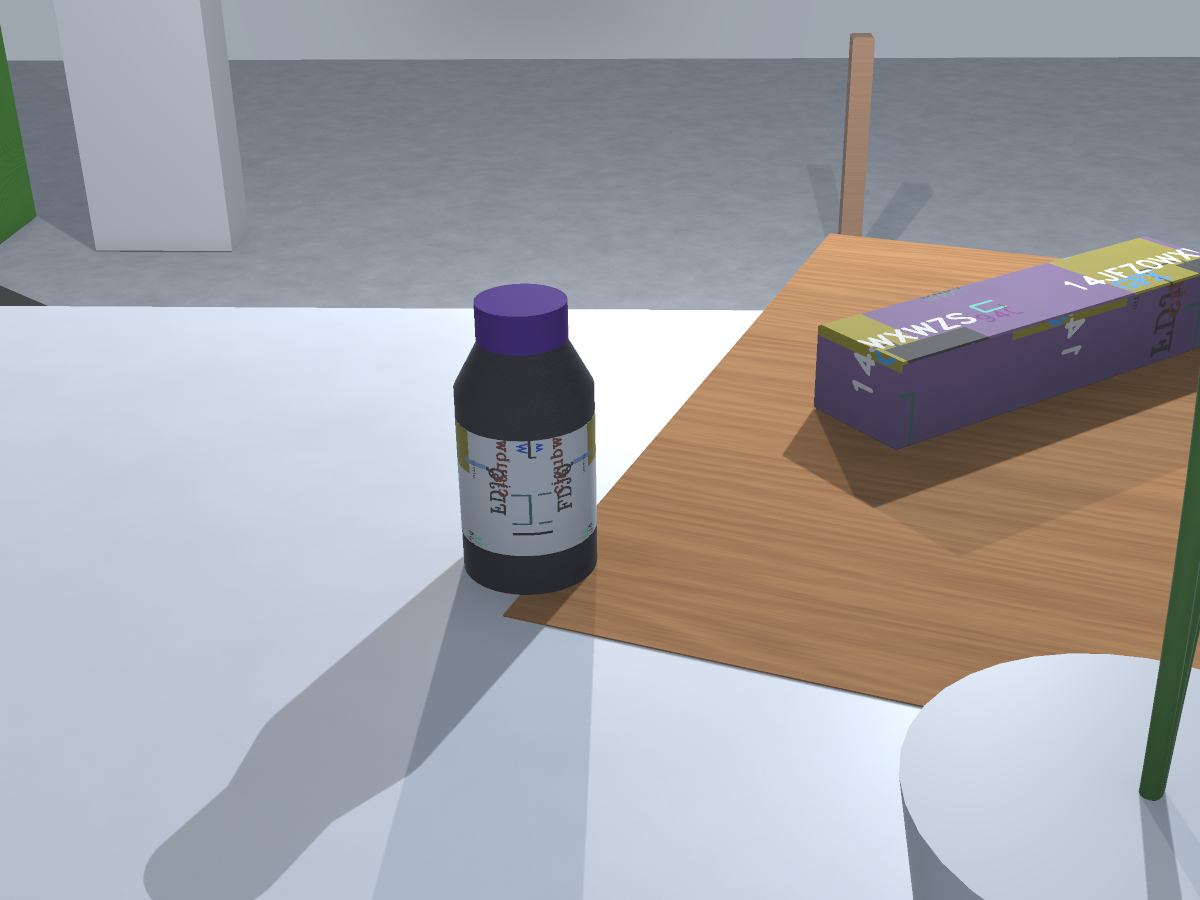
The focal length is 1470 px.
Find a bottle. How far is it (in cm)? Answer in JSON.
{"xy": [526, 445], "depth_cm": 46.5}
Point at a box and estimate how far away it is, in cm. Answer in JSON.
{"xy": [1007, 341], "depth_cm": 59.5}
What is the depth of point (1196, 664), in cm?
44.9
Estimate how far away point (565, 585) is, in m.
0.492
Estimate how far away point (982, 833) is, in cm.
26.2
